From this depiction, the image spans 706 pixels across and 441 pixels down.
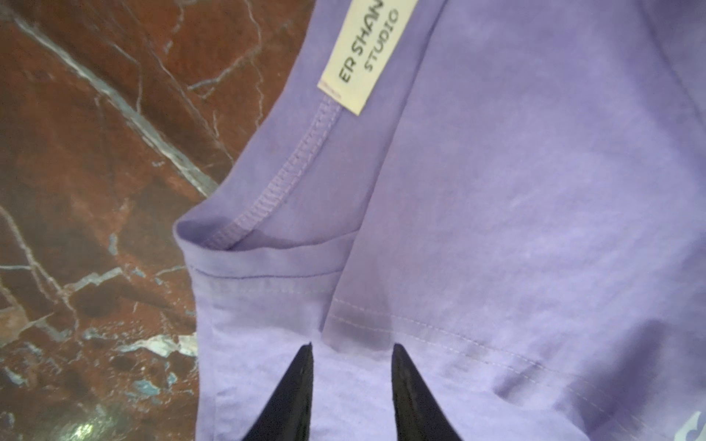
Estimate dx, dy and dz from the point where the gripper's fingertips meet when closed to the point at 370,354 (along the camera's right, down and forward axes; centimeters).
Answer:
(0.9, 0.4, 1.3)

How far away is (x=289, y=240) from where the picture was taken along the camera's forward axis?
97 mm

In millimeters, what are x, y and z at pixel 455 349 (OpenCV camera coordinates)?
(44, 52, 105)

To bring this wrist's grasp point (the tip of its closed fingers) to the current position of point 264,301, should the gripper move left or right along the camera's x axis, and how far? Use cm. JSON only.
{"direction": "left", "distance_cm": 3.5}

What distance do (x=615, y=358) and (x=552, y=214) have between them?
0.071m

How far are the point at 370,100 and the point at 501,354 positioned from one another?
0.110m

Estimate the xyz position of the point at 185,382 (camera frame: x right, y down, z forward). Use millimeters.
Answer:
(-76, 70, 113)

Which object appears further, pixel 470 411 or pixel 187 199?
pixel 470 411

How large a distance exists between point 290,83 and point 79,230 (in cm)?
9.7

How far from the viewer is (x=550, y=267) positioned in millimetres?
95

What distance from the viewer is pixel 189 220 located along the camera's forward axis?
89mm

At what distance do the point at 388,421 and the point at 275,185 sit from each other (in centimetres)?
11.7

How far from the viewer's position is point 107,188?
9.2cm

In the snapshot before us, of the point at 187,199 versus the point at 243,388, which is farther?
the point at 243,388

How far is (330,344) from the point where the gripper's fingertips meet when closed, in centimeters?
1.4

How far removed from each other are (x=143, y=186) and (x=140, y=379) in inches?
3.29

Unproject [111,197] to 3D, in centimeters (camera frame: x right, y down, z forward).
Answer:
(-9.0, -0.8, 9.2)

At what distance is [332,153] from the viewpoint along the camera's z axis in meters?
0.090

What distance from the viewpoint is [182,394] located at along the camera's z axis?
0.375ft

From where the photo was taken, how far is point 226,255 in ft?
0.298

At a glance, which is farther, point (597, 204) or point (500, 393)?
point (500, 393)

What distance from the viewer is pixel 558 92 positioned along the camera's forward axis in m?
0.080

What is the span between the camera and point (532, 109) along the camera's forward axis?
82 mm

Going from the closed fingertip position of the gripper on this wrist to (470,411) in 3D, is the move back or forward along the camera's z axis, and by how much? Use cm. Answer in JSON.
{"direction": "forward", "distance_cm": 2.3}

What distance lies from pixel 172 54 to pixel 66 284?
96 mm
